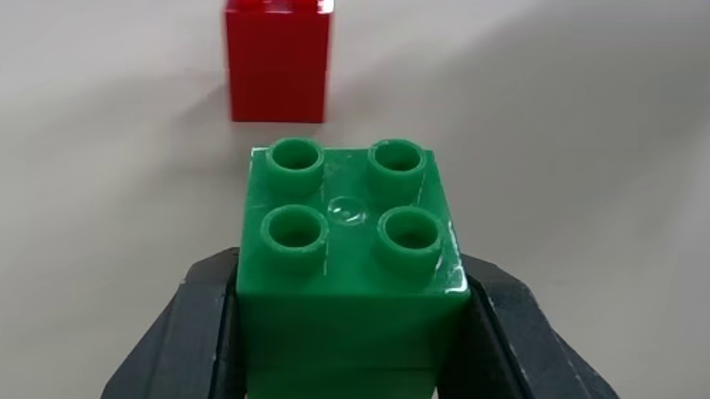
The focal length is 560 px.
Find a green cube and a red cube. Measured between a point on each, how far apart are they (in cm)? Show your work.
Green cube: at (344, 270), depth ≈ 7.9 cm
Red cube: at (280, 44), depth ≈ 17.3 cm
Gap in the image plane ≈ 6.4 cm
Depth gap = 17.3 − 7.9 = 9.4 cm
Distance = √(gap in the image plane² + depth gap²) = √(6.4² + 9.4²) = 11.4 cm
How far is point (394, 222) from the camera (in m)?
0.082
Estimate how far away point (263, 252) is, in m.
0.079
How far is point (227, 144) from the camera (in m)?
0.191
